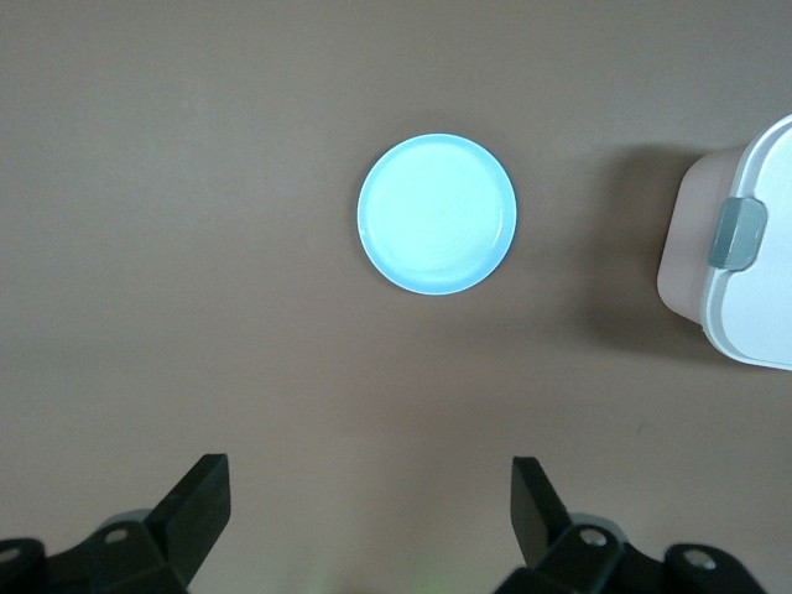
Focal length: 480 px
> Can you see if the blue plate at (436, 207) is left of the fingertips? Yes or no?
no
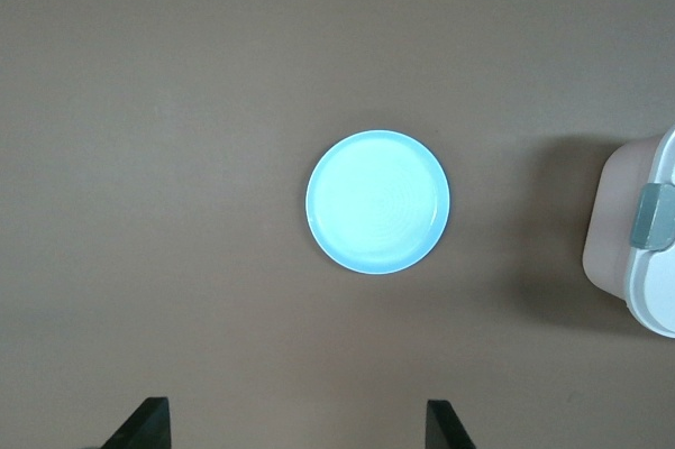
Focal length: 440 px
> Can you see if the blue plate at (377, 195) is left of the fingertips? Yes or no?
no
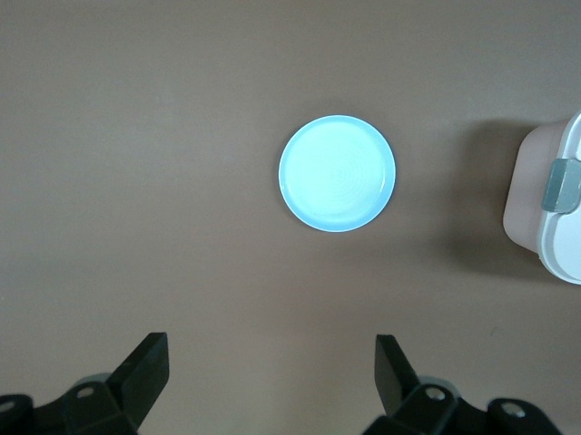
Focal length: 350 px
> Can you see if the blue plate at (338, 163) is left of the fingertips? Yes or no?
no
